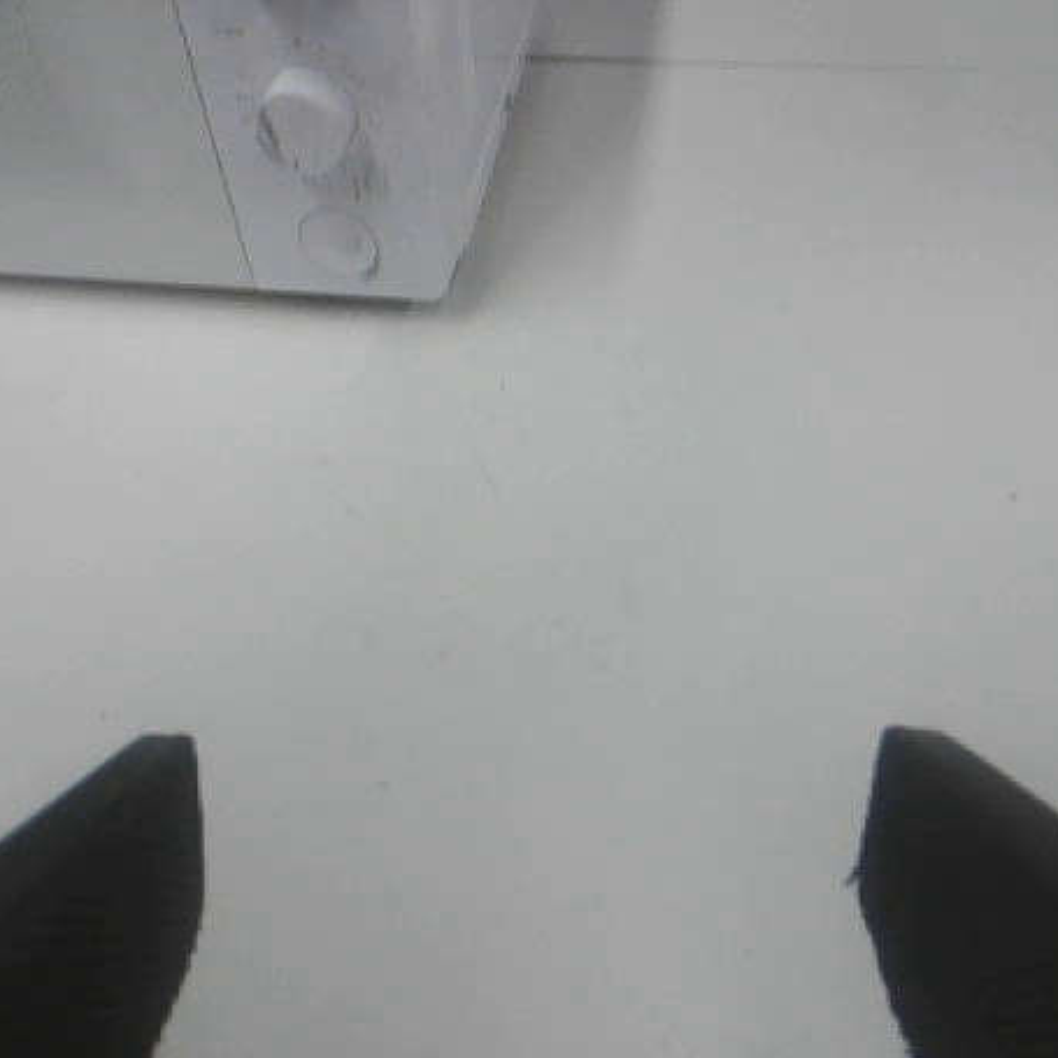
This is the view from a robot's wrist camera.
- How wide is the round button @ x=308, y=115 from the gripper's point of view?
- 4cm
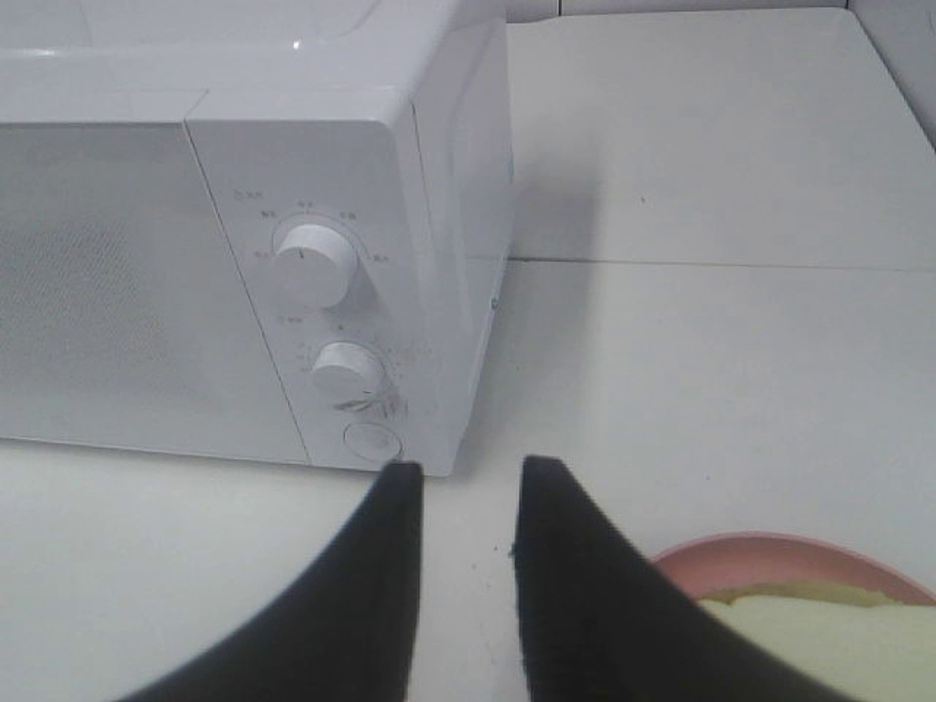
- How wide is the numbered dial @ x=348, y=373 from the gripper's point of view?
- 4cm
